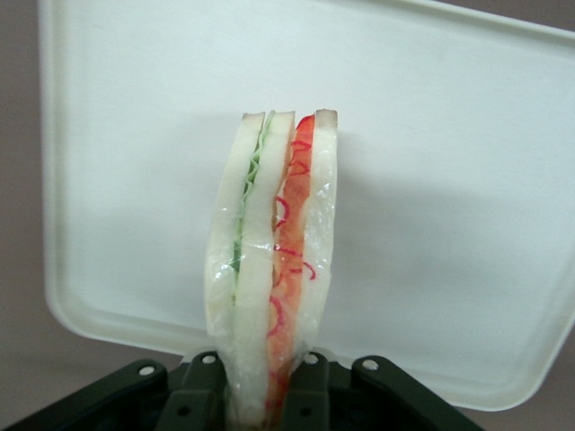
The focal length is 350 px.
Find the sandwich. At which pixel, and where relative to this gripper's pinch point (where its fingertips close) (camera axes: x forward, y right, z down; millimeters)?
(274,259), offset (-50, 7, -39)

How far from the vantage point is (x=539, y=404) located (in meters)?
0.287

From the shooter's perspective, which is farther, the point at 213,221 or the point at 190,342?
the point at 190,342

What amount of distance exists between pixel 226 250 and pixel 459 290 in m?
0.208

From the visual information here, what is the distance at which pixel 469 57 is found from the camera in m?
0.211

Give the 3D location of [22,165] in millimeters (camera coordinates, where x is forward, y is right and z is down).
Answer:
(242, -188, -38)

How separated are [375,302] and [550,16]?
20.9cm

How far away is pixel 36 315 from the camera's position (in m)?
0.280

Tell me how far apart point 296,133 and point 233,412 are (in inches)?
3.96

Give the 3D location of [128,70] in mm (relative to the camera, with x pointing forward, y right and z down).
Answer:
(219, -102, -95)

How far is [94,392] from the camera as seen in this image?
9.9 cm

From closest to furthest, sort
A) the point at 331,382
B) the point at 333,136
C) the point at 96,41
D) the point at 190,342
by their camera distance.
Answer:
the point at 331,382 < the point at 333,136 < the point at 96,41 < the point at 190,342

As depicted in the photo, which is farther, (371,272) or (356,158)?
(371,272)

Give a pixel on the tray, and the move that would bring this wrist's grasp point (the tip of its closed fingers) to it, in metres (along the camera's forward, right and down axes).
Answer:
[449, 180], offset (0.070, 0.120, -0.079)

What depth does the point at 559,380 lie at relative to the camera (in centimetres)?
27.9

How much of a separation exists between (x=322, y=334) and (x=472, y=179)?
0.158 meters

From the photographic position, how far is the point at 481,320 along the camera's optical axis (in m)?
0.265

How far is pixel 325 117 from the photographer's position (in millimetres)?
138

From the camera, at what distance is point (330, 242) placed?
0.385 ft
